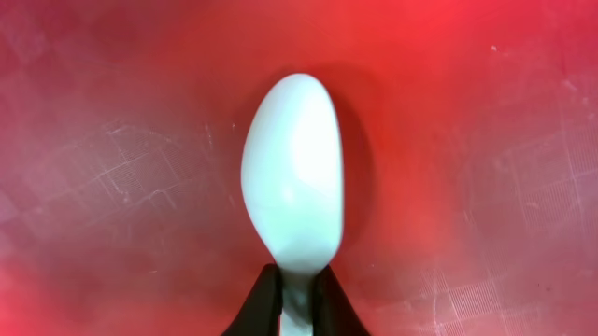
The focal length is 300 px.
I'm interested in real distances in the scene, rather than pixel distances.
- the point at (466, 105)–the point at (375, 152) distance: 25mm.
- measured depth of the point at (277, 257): 86mm.
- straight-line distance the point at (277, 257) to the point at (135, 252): 53mm.
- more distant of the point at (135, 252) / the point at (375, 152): The point at (135, 252).
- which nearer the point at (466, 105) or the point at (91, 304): The point at (466, 105).
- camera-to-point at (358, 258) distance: 92mm.
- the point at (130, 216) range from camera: 99mm.
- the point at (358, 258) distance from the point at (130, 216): 74mm.
